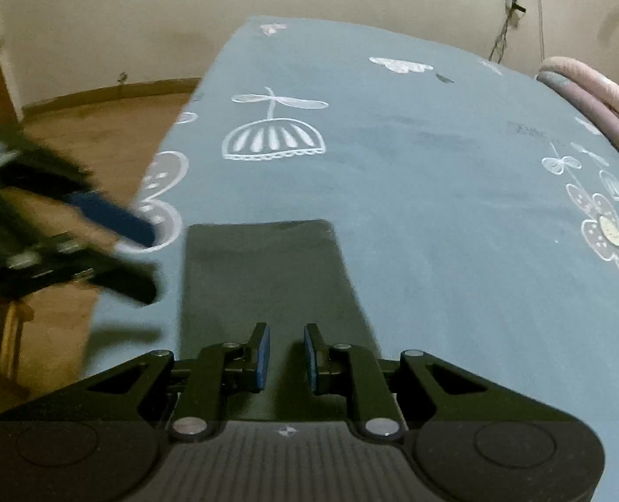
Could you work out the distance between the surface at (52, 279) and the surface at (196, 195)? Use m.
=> About 0.180 m.
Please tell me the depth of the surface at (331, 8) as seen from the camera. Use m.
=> About 1.118 m.
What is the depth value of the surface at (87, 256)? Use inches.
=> About 4.9 in.
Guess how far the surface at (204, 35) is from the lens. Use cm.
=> About 120.7 cm.
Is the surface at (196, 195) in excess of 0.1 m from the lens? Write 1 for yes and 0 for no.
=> 1
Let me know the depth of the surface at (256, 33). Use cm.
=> About 61.9 cm.
